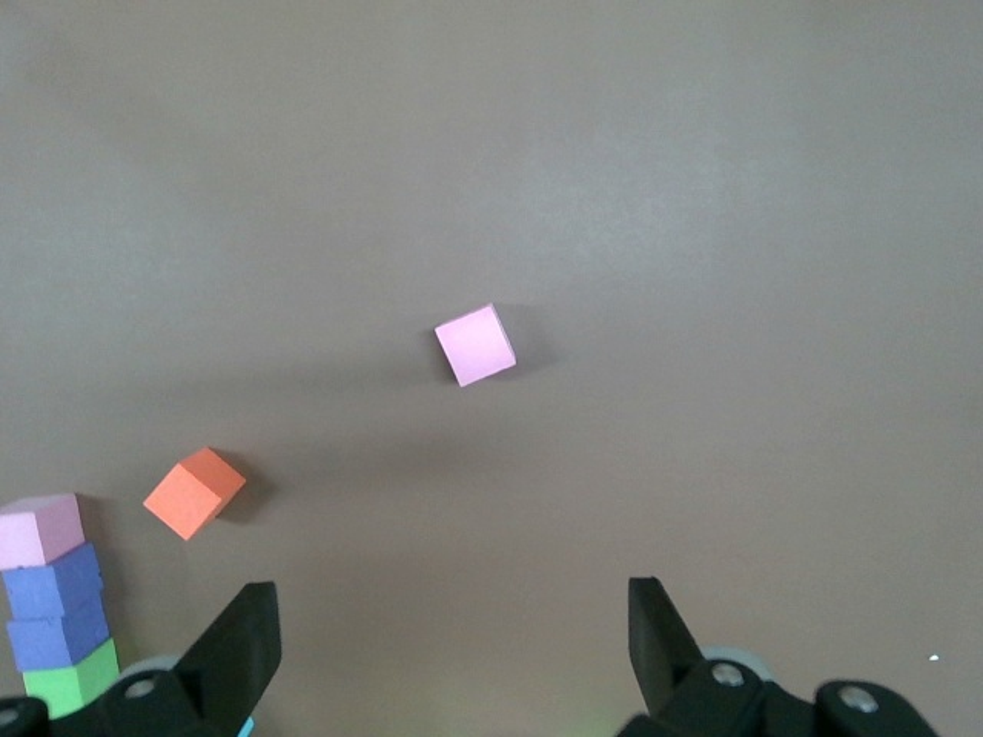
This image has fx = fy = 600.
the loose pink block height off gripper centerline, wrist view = 0.037 m up.
